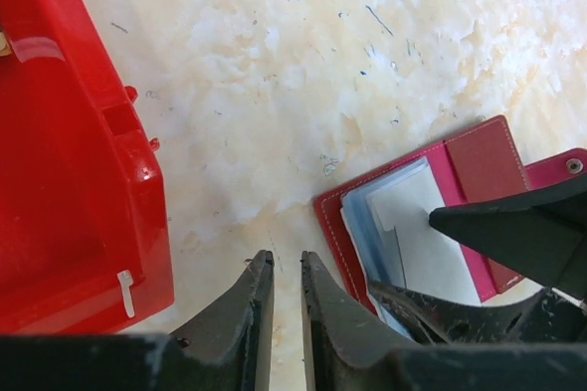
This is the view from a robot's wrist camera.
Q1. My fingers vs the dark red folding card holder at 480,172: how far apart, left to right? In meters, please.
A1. Right by 0.121m.

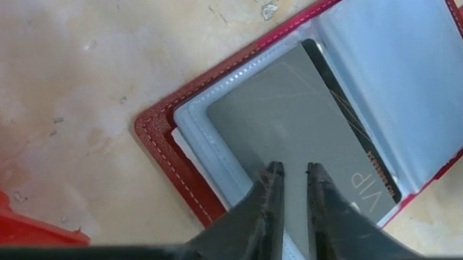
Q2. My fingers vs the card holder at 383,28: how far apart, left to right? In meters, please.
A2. Right by 0.039m.

